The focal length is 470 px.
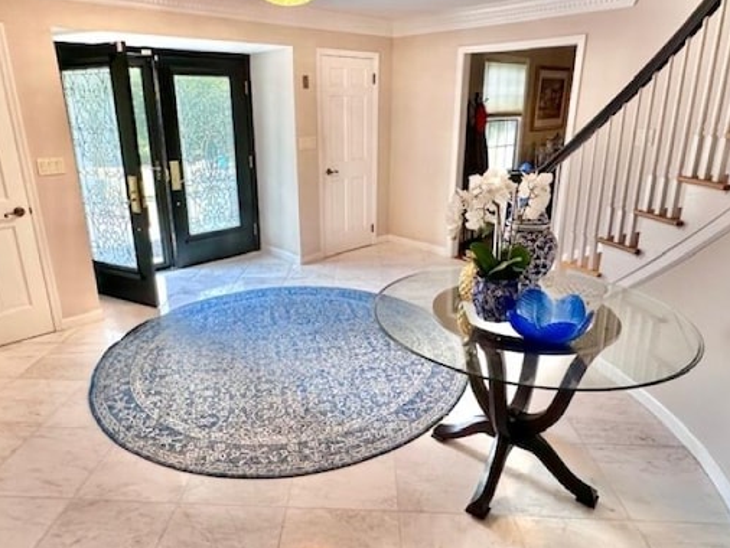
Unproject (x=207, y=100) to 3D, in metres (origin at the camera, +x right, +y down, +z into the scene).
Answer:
(-1.52, -1.67, 4.37)

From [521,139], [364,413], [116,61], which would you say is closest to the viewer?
[364,413]

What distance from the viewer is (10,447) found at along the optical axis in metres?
2.14

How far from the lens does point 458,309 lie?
84.5 inches

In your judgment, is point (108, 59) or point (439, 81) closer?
point (108, 59)

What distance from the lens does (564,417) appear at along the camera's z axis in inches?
97.8

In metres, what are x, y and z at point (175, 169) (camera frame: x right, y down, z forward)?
(-1.78, -0.98, 4.28)

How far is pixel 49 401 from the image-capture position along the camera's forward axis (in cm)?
249

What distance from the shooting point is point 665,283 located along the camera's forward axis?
257 cm

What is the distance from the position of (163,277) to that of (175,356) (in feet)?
5.33

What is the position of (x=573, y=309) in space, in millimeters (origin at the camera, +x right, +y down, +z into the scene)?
(766, 127, 1796)

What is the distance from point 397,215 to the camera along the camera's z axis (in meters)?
5.31

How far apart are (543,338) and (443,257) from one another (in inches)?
128

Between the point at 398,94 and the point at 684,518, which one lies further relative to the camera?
the point at 398,94

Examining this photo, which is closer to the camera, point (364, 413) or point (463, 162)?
point (364, 413)

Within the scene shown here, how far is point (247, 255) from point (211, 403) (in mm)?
2689

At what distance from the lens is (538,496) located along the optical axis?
6.51 ft

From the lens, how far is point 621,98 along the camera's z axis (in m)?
2.47

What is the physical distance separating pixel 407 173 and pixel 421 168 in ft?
0.68

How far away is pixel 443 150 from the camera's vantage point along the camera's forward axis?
4.67 m

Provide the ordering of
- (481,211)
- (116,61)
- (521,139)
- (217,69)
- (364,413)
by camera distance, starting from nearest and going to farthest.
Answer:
(481,211), (364,413), (116,61), (217,69), (521,139)

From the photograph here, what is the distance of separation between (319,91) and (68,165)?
2232 millimetres

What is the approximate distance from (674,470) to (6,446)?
3.01 meters
